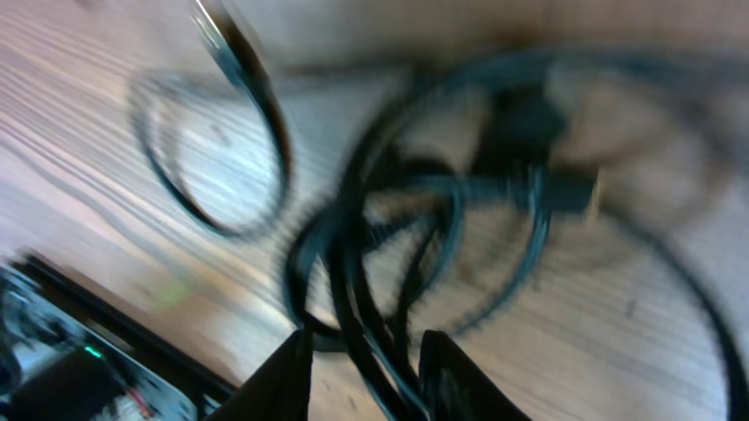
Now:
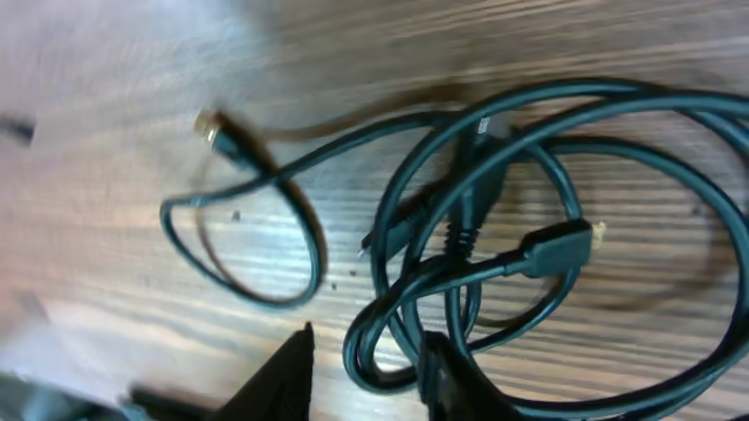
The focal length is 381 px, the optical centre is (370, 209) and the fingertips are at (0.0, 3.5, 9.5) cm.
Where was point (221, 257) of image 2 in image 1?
[181, 165]
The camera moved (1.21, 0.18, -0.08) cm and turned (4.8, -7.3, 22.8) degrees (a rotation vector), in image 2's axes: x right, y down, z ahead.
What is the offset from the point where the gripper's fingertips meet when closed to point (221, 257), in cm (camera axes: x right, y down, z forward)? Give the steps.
In image 1: (181, 165)
Lens distortion: small
Without the rotation = (181, 165) rotated by (-4.8, 7.3, -22.8) degrees = (241, 261)
Parallax in x = 241 - 221 = 20 px
Pixels from centre = 241 - 370 = -129 px
Depth = (focal length × move right - pixels from centre × move ahead) / parallax = (381 × 1.21 - (-129) × (-0.08)) / 20 = (461.01 - 10.32) / 20 = 450.69 / 20 = 22.5 cm
Right of the camera = (x - centre x) × depth / focal length = (221 - 370) × 22.5 / 381 = -8.8 cm
Down from the camera = (y - centre y) × depth / focal length = (257 - 209) × 22.5 / 381 = 2.8 cm
Offset = (right, down, depth) - fingertips = (-8.8, 2.8, 22.5) - (0.0, 3.5, 9.5) = (-8.8, -0.7, 13.0) cm
If I closed now, would that point be between the fingertips? no
